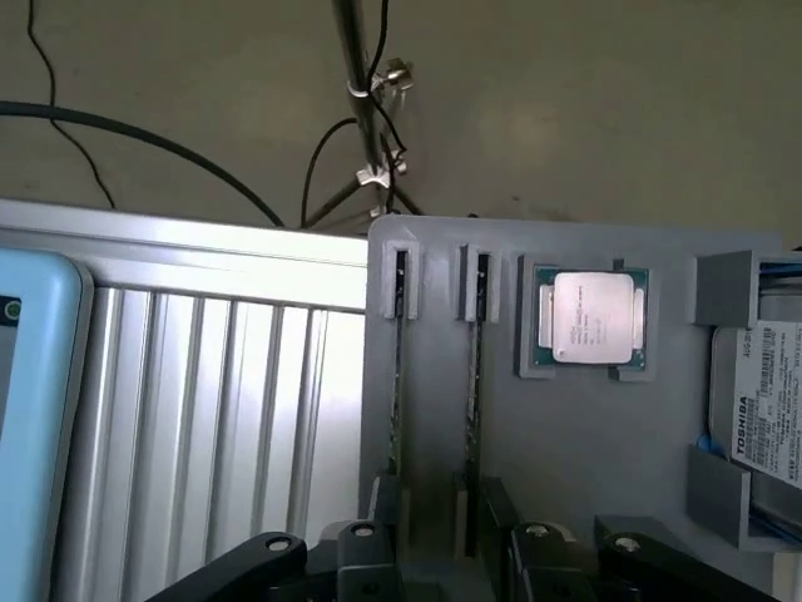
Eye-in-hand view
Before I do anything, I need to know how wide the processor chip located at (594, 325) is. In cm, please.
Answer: 3.8
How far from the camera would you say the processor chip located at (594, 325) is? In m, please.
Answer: 0.228
